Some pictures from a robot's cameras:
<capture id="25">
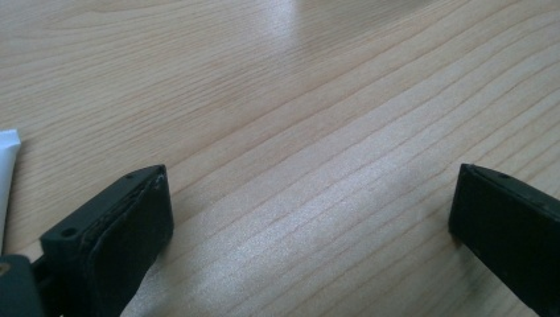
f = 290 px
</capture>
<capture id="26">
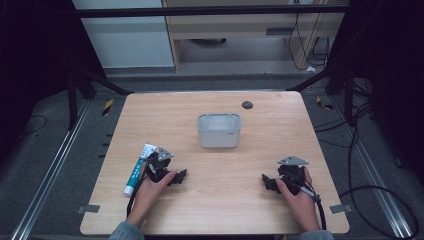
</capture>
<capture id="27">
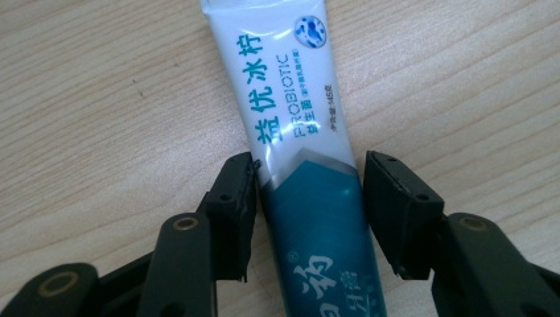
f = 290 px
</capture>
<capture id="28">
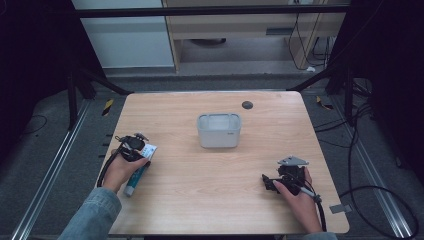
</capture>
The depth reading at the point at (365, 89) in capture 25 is 12.2 cm.
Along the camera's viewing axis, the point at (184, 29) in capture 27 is 11.8 cm out.
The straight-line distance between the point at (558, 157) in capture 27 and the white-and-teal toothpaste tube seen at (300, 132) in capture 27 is 9.9 cm.
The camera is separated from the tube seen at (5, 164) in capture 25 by 9.9 cm.
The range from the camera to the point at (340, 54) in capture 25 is 13.1 cm.
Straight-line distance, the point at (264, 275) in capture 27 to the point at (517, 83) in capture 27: 12.3 cm.
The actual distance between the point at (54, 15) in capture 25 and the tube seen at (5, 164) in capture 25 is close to 9.1 cm.
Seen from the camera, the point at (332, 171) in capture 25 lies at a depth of 10.5 cm.
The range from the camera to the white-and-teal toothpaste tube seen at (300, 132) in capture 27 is 9.7 cm.
